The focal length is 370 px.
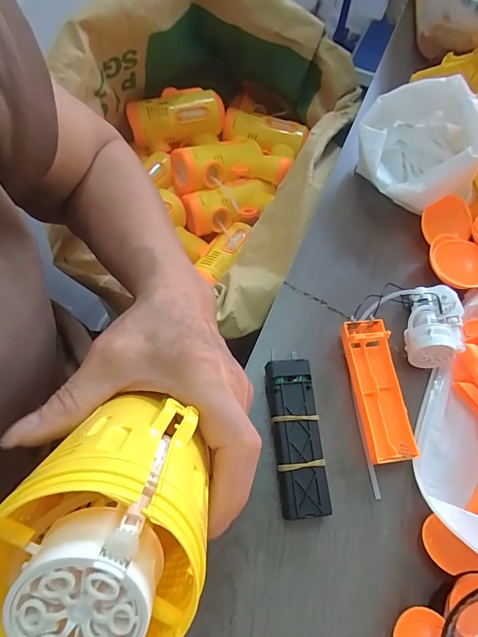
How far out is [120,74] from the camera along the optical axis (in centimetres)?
52.8

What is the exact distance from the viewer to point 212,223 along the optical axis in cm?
54.0

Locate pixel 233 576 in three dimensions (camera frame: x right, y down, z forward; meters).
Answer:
(-0.003, 0.167, 0.227)

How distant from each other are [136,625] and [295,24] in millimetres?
642

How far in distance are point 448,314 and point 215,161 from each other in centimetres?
37.4

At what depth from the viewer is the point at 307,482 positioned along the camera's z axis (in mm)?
240

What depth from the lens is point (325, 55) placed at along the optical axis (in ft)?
1.815

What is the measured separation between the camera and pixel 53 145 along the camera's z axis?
0.796 ft

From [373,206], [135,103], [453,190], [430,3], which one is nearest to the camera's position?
[453,190]

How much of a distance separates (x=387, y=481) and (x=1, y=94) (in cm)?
32.7

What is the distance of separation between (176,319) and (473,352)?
0.793ft

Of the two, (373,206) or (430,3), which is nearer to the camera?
(373,206)

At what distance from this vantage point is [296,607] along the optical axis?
0.219 metres

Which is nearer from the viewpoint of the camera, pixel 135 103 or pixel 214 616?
pixel 214 616

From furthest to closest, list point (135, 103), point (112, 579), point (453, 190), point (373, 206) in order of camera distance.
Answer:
point (135, 103) > point (373, 206) > point (453, 190) > point (112, 579)

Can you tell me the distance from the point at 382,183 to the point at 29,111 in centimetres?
27.9

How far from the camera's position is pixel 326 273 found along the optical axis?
0.346 m

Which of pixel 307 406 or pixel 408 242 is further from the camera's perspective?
pixel 408 242

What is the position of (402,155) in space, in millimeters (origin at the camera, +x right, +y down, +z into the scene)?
(167, -163, 391)

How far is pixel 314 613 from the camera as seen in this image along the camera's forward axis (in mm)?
218

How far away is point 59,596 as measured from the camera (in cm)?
8.9

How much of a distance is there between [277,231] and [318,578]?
32.8cm

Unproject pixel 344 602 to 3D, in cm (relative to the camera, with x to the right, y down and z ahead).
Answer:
(6.8, 18.3, 22.0)
